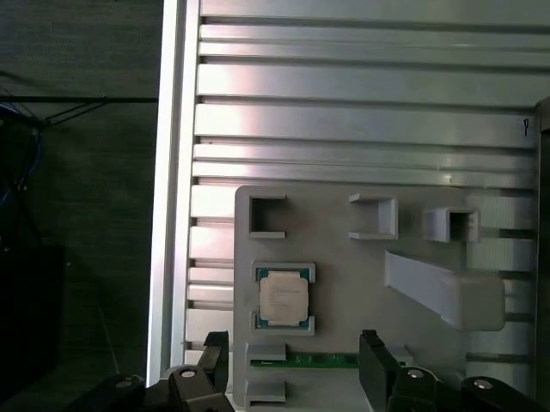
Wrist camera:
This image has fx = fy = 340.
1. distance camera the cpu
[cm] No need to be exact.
30 cm
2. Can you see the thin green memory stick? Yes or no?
Yes
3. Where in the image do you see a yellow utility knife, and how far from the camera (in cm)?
Not visible
